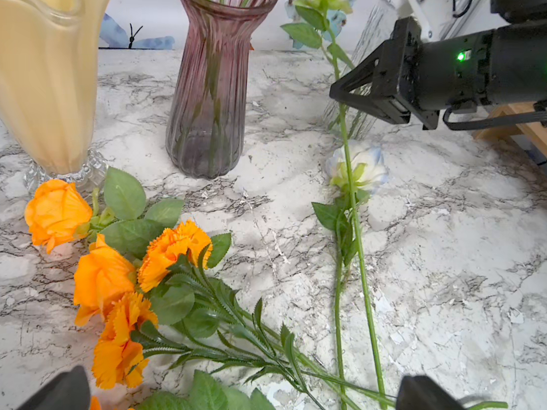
1. Is the orange rose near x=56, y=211 at a distance of more than 0.2 metres from the gripper's fingertips, in a straight line? Answer yes or no.
yes
2. Moving the large leaf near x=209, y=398 horizontally to reach the orange rose: right or left?
left
3. Compared with the large leaf, is the orange rose down or up in the picture?
up
